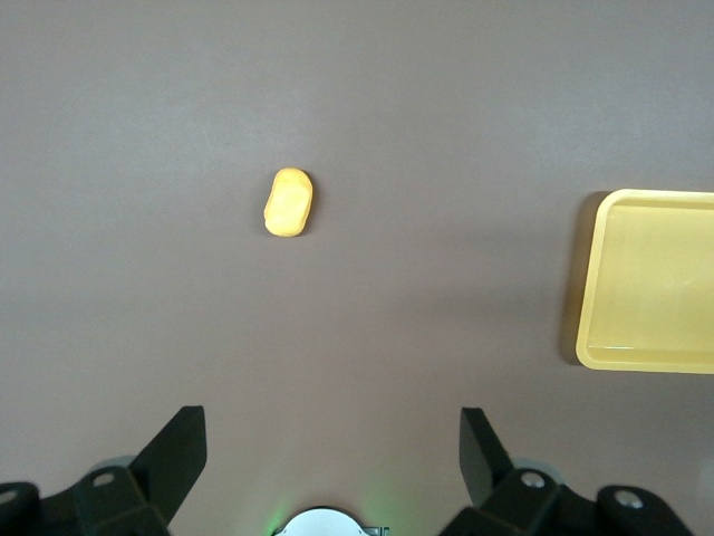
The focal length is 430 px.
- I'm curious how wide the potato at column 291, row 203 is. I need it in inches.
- 2.3 in.
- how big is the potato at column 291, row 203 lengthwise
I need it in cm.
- 9.0 cm.
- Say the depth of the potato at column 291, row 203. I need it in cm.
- 56.2 cm.
